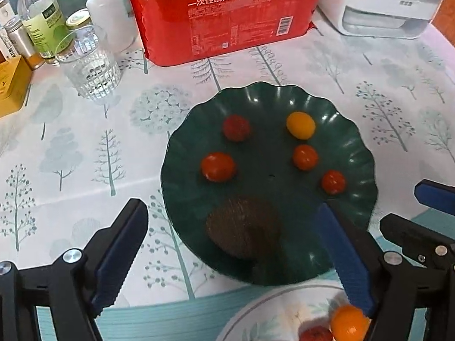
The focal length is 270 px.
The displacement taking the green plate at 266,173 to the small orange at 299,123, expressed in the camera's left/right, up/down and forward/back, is 1.6in to the right, 2.3in up and 0.3in forward.
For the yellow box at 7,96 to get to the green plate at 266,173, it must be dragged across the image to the right.
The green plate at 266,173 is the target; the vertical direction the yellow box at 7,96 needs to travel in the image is down.
